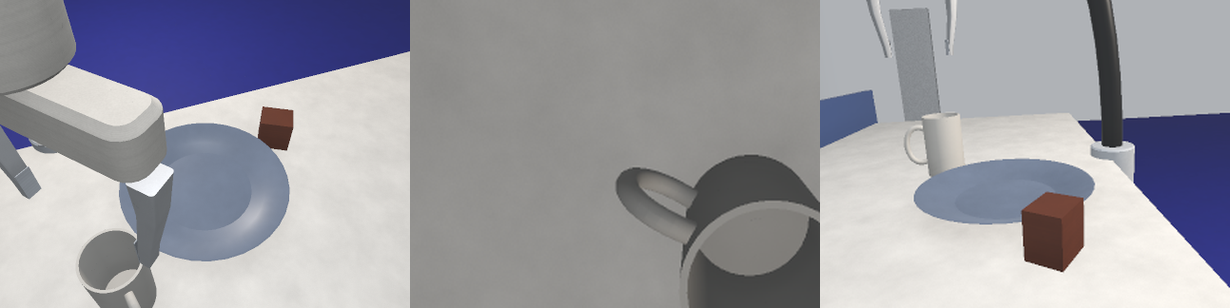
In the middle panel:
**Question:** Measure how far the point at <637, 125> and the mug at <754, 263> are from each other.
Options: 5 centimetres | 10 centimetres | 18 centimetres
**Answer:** 10 centimetres

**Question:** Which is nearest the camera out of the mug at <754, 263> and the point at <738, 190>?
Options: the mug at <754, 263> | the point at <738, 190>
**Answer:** the point at <738, 190>

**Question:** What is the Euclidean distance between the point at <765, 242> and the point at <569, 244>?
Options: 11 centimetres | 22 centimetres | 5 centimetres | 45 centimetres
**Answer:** 11 centimetres

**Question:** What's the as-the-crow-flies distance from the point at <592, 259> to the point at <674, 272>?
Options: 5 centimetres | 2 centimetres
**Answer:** 5 centimetres

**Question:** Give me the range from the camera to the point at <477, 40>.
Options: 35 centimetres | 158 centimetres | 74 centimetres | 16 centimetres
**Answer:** 35 centimetres

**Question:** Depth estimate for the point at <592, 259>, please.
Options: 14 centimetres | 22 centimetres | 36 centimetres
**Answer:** 36 centimetres

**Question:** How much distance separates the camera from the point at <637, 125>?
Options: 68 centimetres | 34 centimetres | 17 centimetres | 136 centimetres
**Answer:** 34 centimetres

